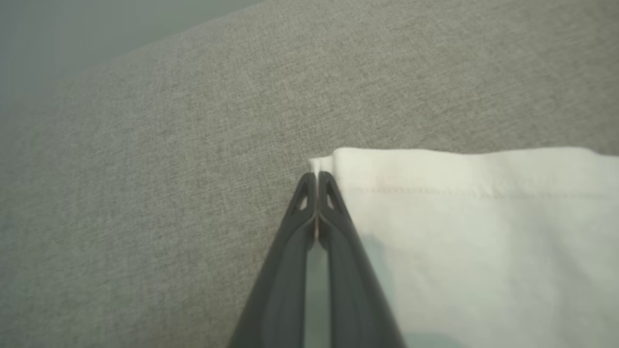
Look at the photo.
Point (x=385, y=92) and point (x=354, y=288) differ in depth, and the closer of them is point (x=354, y=288).
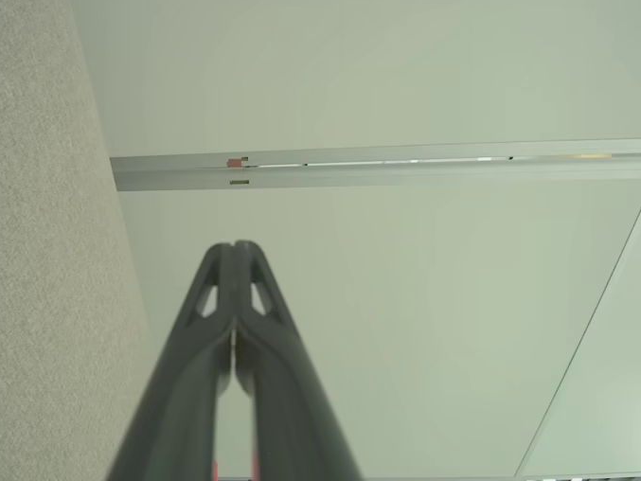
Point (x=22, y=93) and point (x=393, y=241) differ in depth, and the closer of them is point (x=22, y=93).
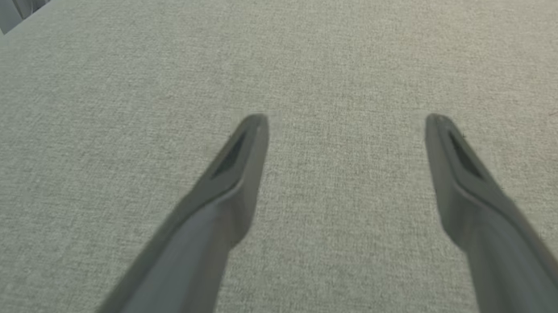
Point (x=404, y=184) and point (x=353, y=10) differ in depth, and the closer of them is point (x=404, y=184).
